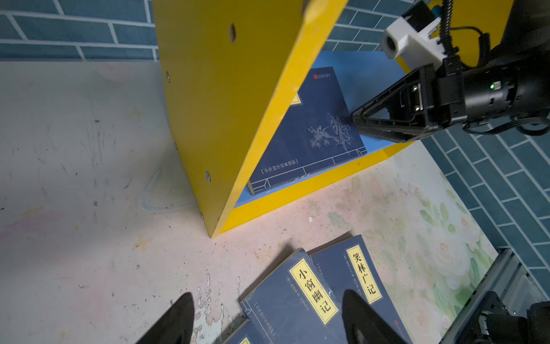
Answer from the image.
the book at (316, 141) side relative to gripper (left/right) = right
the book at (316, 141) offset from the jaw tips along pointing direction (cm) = 17.3
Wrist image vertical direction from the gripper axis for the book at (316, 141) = up
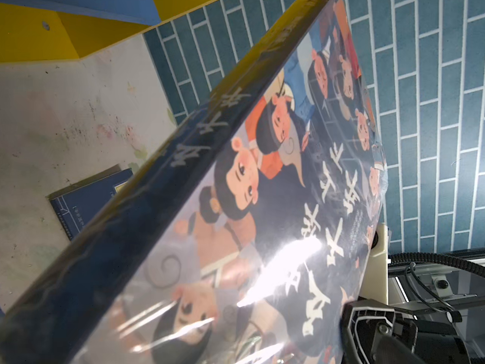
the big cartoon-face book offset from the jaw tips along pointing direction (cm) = 2.2
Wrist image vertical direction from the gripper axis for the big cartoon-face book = up
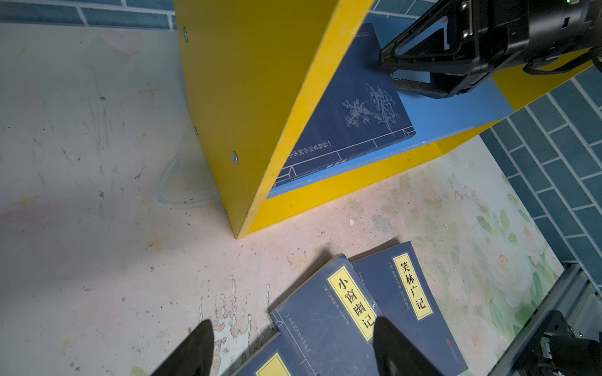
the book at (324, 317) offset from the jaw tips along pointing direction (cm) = 12.6
